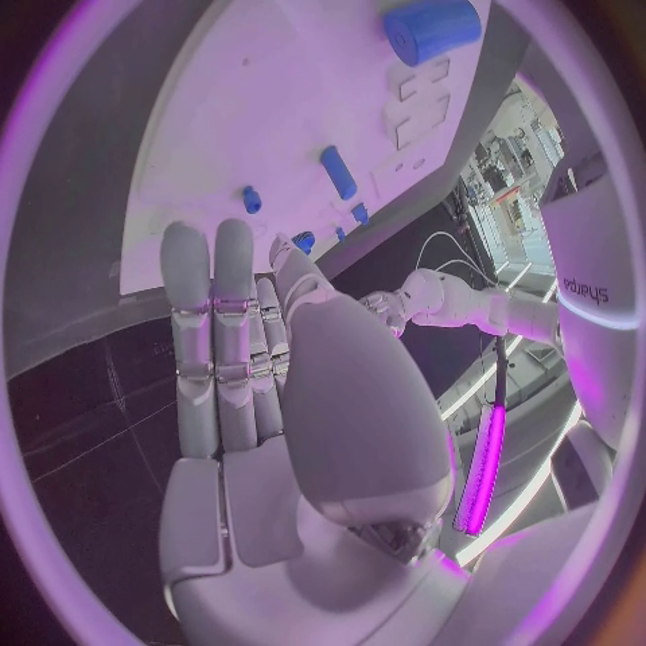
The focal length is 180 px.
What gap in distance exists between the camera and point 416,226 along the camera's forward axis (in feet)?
2.207

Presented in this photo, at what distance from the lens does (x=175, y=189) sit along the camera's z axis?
0.095m

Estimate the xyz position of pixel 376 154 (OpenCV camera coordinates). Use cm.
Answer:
(7.3, -16.3, 17.6)

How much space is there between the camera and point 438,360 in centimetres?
88.0

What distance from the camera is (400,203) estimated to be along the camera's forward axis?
382mm

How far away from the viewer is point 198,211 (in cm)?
12.6

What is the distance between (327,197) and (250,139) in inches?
5.46

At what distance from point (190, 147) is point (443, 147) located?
355mm

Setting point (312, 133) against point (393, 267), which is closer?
point (312, 133)

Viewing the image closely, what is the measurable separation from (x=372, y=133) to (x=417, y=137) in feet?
0.264

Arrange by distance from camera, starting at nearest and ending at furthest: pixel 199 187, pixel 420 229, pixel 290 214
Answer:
1. pixel 199 187
2. pixel 290 214
3. pixel 420 229

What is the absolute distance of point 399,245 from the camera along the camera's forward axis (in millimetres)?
708

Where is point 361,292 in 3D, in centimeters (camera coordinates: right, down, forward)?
(20.5, -10.6, 79.5)

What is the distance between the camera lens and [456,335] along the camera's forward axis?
32.61 inches

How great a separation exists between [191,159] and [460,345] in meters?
1.178

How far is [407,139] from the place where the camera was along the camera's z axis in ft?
0.462

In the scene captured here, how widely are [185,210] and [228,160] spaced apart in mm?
49

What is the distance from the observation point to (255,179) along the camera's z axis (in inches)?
5.28

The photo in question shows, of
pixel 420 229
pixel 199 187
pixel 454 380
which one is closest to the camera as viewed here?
pixel 199 187

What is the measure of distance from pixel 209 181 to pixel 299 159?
0.263 ft

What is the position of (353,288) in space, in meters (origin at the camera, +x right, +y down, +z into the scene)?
(0.170, -0.122, 0.806)

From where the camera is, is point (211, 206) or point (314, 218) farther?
point (314, 218)
